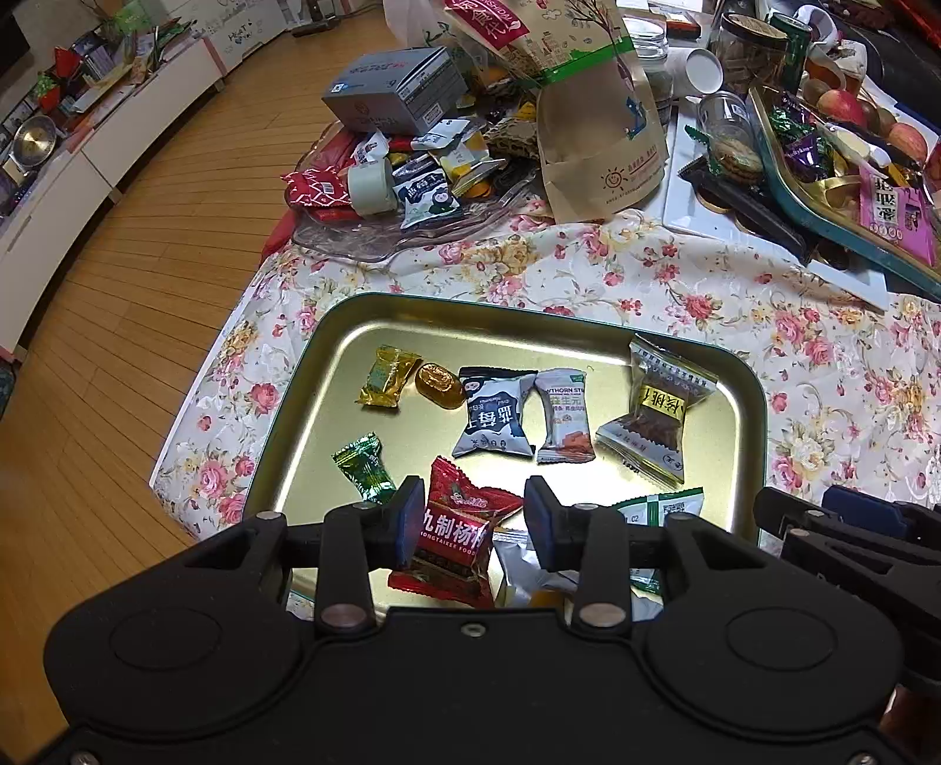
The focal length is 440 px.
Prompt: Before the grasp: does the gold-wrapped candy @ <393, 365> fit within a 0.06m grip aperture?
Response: yes

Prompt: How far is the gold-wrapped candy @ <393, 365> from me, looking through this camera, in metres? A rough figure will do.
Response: about 0.30m

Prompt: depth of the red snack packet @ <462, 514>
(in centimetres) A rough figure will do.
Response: about 23cm

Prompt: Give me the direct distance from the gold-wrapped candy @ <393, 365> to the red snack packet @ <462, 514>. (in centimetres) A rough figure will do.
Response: about 12cm

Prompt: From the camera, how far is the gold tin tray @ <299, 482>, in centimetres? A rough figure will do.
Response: about 28cm

